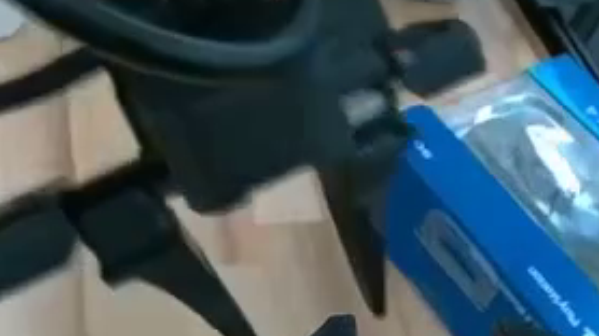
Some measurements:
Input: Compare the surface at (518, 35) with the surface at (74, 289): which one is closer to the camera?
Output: The surface at (74, 289)
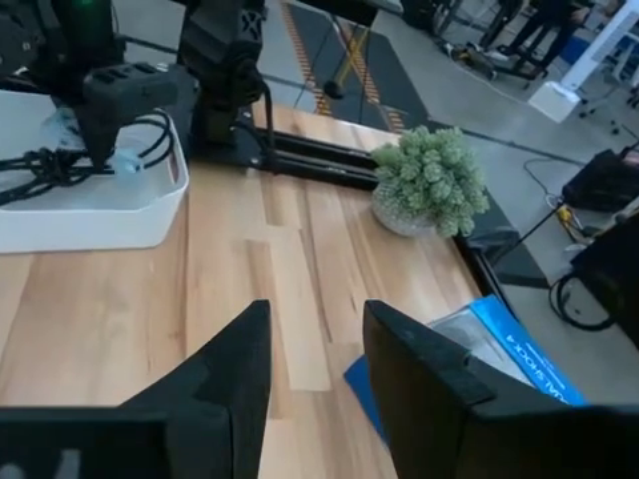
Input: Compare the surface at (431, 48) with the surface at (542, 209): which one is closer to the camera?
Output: The surface at (542, 209)
